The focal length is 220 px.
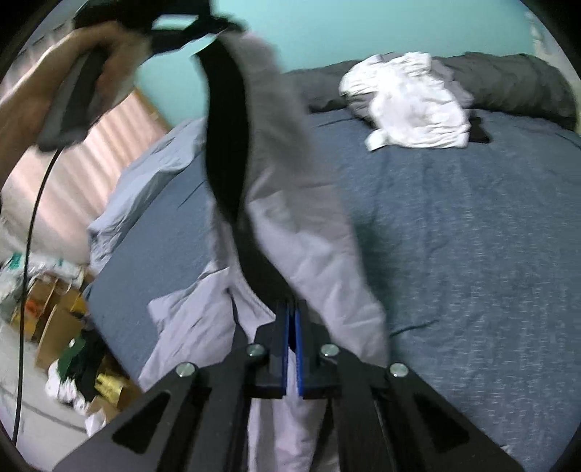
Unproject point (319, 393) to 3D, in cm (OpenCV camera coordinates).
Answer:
(1.1, 5.1, 6.8)

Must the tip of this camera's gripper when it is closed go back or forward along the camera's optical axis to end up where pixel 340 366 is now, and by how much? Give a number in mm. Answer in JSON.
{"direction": "back", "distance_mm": 57}

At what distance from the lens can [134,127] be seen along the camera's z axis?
1.37 meters

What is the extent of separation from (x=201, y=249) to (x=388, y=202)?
1.531 feet

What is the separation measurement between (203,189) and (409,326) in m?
0.80

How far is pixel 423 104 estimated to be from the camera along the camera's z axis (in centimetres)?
48.9

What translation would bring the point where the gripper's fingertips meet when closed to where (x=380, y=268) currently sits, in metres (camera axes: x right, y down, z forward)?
(0.146, -0.008, 0.207)

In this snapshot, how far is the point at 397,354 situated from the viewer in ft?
0.81

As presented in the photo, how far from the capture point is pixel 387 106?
524mm

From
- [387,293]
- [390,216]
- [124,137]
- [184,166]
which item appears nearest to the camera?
[387,293]

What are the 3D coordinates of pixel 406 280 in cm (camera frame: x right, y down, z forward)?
(18.0, 4.4, 30.7)

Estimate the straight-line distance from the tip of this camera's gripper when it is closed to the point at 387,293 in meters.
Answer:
0.23

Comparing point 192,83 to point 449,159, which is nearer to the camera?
point 449,159

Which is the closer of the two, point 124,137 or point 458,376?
point 458,376

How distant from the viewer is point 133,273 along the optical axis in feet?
2.04

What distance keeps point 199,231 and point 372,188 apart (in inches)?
19.07

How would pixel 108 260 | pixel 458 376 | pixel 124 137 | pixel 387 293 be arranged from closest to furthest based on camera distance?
pixel 458 376
pixel 387 293
pixel 108 260
pixel 124 137

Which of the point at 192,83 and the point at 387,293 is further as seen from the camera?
the point at 192,83

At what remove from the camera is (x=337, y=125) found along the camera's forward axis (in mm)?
727

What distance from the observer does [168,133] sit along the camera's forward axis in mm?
1411

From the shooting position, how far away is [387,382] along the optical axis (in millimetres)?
64

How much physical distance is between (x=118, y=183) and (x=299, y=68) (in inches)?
54.39

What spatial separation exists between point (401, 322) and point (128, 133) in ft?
7.07

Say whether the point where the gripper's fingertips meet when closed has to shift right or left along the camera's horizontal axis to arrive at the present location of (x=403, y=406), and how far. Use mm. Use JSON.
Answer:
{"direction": "right", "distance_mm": 35}

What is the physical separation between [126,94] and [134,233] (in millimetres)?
1604

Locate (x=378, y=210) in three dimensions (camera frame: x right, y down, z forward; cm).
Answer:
(17.8, -8.2, 41.4)

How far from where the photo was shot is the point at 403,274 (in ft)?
1.03
